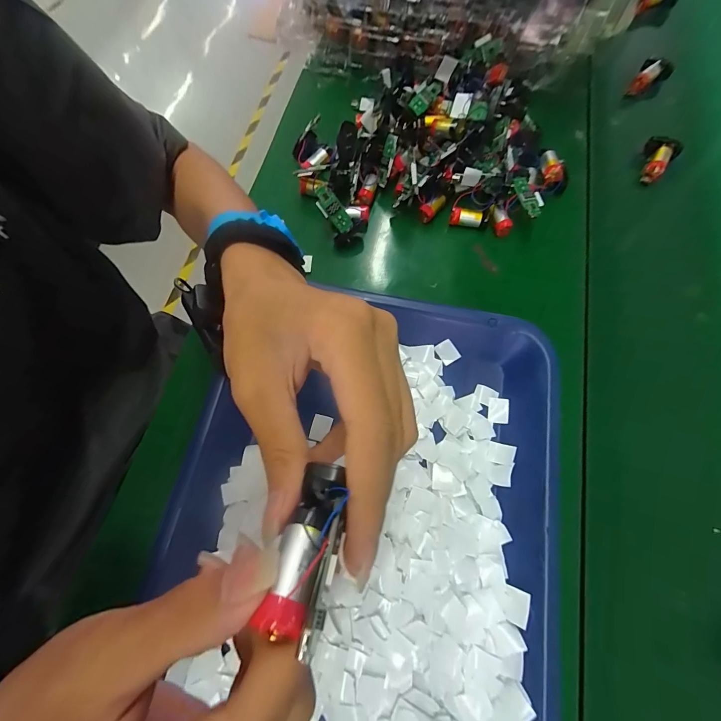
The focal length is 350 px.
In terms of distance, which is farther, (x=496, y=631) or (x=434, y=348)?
(x=434, y=348)

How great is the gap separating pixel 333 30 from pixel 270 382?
433 mm

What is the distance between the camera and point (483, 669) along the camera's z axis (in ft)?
0.684

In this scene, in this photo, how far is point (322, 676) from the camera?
21.7 centimetres

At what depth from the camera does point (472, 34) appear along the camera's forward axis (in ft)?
1.189

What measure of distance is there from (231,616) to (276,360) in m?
0.086

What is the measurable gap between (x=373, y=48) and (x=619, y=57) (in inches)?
15.62

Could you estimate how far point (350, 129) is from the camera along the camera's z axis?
32.5cm

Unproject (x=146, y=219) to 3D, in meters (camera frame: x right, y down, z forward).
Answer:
(-0.186, -0.122, 0.300)

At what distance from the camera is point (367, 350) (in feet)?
0.411

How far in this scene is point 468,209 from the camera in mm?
333

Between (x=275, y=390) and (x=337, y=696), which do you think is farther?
(x=337, y=696)

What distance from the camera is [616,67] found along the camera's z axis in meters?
0.514

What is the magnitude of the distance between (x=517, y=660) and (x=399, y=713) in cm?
7.8

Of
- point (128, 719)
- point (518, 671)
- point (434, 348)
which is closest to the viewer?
point (128, 719)

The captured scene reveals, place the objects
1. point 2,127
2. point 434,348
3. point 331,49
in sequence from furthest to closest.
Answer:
point 331,49 > point 434,348 > point 2,127

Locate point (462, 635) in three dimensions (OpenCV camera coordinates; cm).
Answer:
(6.3, 17.0, 21.4)

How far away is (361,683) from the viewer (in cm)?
21.6

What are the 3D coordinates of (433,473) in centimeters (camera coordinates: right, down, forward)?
(5.5, 8.5, 25.8)

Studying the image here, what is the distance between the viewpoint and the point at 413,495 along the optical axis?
250mm

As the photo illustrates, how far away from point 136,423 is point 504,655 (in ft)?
1.097

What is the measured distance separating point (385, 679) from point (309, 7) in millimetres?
601

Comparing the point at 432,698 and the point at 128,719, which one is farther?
the point at 432,698
